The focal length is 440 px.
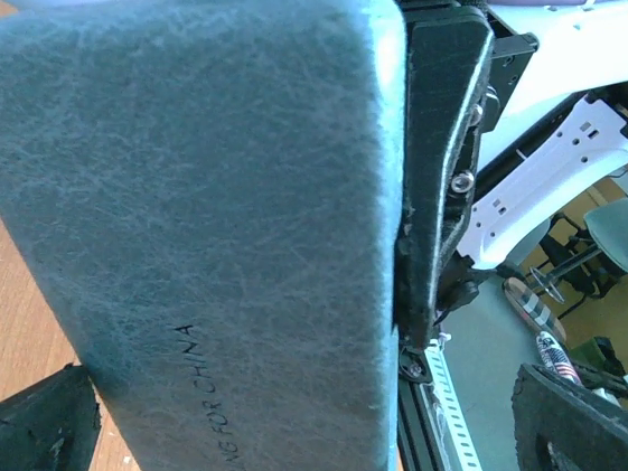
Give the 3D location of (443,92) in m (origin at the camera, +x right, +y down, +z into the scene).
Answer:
(0.029, -0.032, 0.099)

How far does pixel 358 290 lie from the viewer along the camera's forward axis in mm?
62

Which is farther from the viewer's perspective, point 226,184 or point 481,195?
point 481,195

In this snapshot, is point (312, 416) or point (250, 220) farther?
point (312, 416)

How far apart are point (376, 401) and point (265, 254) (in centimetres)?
3.6

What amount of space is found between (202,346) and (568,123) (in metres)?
0.436

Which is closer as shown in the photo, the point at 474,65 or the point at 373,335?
the point at 373,335

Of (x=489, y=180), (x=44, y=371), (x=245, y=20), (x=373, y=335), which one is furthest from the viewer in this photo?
(x=489, y=180)

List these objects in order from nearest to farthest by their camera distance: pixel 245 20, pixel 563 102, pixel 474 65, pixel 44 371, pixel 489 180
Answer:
pixel 245 20
pixel 474 65
pixel 44 371
pixel 563 102
pixel 489 180

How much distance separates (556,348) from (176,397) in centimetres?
85.1

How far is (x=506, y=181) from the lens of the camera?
452 mm

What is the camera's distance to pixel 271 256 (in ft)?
0.199

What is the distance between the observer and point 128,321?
0.236ft

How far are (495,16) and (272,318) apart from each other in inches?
10.04

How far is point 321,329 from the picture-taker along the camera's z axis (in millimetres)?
68

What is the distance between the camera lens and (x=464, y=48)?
0.102 meters

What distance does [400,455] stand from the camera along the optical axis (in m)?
0.449

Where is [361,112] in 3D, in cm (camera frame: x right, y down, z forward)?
(0.5, -1.3, 4.8)

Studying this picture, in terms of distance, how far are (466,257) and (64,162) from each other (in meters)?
0.473

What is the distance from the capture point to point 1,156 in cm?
5.5

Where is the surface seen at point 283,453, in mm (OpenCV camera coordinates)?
(-6, 45, 90)

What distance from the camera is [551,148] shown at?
0.418 m

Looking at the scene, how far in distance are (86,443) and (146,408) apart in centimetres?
1.5
